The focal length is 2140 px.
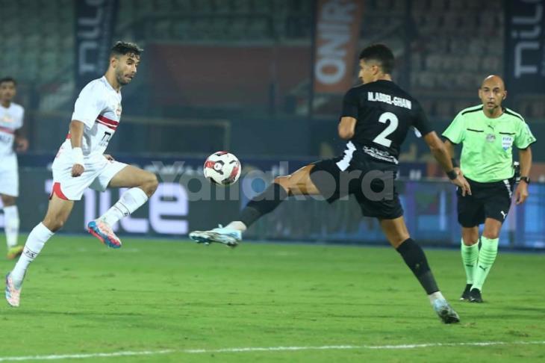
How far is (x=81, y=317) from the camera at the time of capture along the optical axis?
17078mm

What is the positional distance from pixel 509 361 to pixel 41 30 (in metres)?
43.1

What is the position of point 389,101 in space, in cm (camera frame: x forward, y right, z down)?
(1636, 89, -61)

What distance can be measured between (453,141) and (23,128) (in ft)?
93.0

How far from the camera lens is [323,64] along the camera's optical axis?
163 ft

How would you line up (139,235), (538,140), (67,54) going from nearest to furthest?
(139,235)
(538,140)
(67,54)

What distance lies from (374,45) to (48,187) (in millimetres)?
22451

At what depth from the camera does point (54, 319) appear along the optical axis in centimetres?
1673

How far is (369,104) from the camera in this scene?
1627cm

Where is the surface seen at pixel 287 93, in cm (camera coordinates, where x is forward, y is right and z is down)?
(4997, 36, -204)

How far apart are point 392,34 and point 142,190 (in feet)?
102

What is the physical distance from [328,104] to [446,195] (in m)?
14.0

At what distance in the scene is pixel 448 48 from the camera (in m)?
50.7

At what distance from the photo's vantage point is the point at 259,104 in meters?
50.2

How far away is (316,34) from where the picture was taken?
49.8m

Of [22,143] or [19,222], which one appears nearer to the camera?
[22,143]

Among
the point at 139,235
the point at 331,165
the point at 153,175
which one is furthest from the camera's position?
the point at 139,235

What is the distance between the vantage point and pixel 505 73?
47.3 meters

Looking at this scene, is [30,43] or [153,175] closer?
[153,175]

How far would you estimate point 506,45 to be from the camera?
47.6m

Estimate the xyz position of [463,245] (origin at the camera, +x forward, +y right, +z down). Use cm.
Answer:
(2131, 190, 63)

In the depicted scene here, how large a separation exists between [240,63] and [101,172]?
109ft

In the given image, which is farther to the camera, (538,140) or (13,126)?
(538,140)
